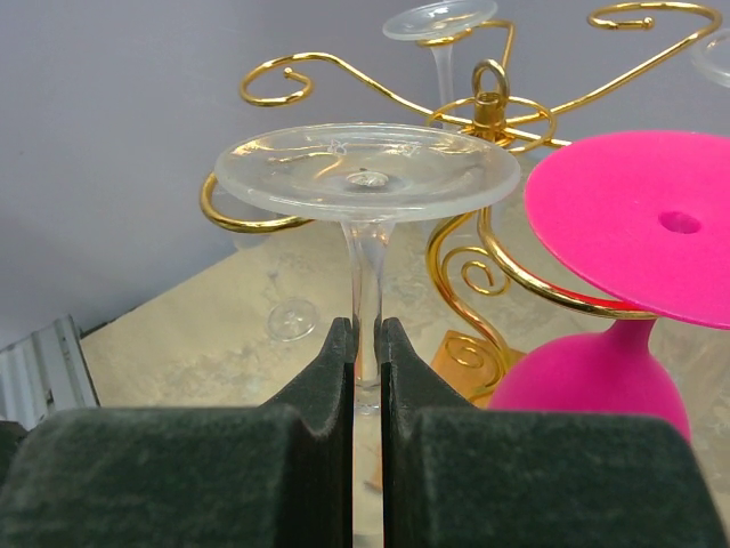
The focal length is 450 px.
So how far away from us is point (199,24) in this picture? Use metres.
about 0.534m
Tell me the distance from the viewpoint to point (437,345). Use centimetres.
about 50.4cm
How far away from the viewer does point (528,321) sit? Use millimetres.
about 509mm
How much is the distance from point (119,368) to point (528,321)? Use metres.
about 0.496m
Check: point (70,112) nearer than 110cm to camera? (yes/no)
yes
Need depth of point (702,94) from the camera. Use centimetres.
about 52.2cm
